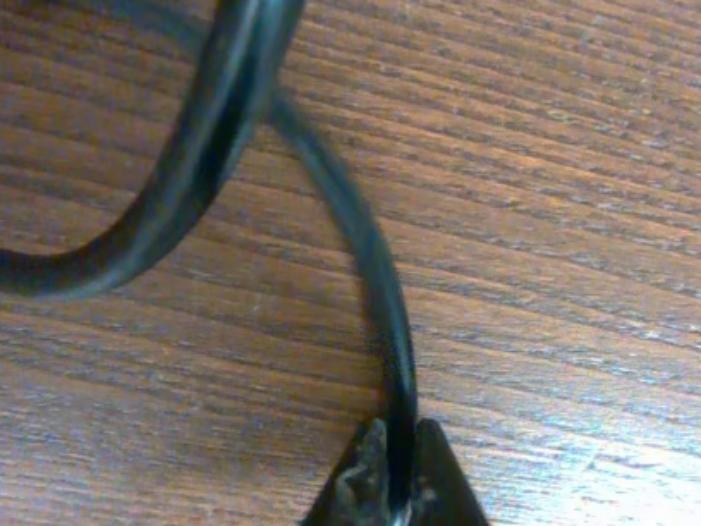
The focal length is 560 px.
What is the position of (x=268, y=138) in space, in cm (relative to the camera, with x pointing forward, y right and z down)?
(10.0, -1.4, -2.2)

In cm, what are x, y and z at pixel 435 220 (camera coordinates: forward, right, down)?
(10.3, 1.6, -0.8)

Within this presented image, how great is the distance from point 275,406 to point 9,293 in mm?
48

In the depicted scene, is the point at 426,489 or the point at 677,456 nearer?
the point at 426,489

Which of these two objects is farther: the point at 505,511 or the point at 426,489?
the point at 505,511

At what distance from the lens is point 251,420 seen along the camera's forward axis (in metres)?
0.10

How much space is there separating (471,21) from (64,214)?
8.0cm

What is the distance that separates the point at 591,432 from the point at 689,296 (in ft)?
0.11

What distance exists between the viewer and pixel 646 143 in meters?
0.10

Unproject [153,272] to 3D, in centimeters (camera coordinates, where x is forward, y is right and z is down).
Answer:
(10.3, -3.5, 0.2)

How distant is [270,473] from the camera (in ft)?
0.35

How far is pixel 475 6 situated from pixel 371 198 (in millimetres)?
41

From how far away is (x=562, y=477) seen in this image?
0.11 metres

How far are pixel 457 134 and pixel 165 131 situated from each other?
5.2cm

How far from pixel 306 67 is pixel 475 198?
0.04 metres

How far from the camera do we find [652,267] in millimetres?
104

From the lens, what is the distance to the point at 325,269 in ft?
0.34

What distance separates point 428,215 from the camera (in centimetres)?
10.3

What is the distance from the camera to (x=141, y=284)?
0.340 feet

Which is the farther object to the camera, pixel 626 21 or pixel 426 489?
pixel 626 21

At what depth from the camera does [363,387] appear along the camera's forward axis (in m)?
0.10
